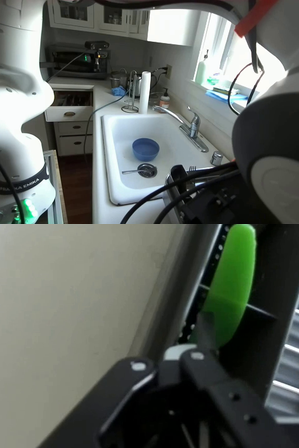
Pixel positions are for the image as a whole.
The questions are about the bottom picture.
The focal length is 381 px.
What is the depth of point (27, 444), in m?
0.29
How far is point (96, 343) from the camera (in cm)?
31.0
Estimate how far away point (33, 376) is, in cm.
29.4
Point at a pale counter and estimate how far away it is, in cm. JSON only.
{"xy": [47, 233], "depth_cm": 30.7}
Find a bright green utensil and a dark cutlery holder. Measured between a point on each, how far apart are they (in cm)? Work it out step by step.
Bright green utensil: at (234, 269), depth ~ 17.4 cm
Dark cutlery holder: at (281, 311), depth ~ 19.7 cm
Offset across the image ~ 3.3 cm
Depth offset = 19.7 - 17.4 = 2.3 cm
Total distance = sqrt(offset across the image**2 + depth offset**2) = sqrt(3.3**2 + 2.3**2) = 4.0 cm
